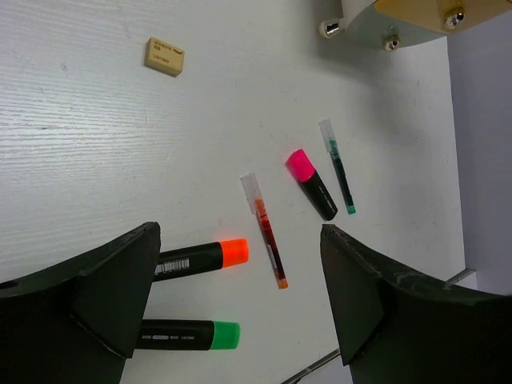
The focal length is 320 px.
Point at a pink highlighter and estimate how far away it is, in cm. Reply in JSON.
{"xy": [299, 164], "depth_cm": 38.1}
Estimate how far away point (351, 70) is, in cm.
47.6
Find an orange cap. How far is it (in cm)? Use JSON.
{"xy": [235, 250], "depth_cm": 31.7}
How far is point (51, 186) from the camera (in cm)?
23.7
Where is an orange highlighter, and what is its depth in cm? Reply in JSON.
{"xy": [193, 260], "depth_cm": 29.0}
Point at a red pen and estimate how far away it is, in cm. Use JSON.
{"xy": [250, 183], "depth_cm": 34.8}
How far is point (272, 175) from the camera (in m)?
0.37
